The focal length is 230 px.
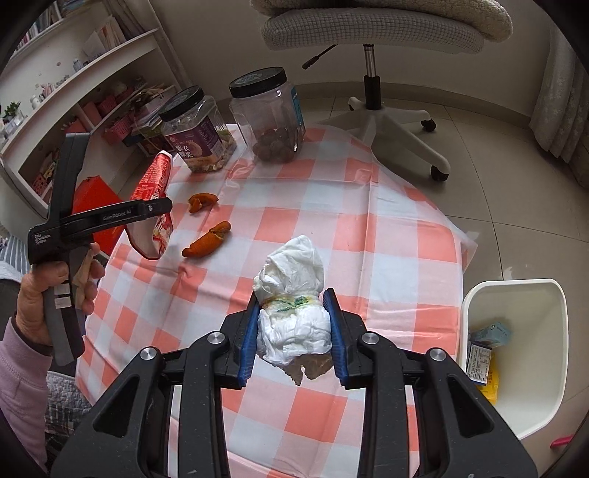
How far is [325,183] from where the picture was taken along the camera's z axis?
339 mm

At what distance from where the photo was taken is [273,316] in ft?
0.31

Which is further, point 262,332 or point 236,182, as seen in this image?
point 236,182

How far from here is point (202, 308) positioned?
279mm

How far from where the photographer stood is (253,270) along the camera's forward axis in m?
0.29

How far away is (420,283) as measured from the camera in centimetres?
23.1

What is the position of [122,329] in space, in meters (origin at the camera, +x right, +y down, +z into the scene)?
(-0.298, 0.154, 0.286)

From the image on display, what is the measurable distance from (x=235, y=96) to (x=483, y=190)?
2.544 feet

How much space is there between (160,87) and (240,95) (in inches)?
44.63

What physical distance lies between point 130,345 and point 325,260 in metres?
0.34

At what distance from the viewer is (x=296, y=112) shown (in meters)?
0.35

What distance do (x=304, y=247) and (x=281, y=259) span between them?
0.045 feet

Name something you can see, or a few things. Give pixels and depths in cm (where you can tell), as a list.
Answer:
- checked cloth (331, 228): 29.8 cm
- swivel chair (372, 92): 55.4 cm
- white bin (515, 349)

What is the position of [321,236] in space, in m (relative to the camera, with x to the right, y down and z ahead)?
(0.035, -0.005, 0.295)

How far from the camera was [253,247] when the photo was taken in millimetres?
311

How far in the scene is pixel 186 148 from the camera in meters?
0.38

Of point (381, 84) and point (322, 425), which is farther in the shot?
point (381, 84)

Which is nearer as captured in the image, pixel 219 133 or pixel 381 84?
pixel 219 133
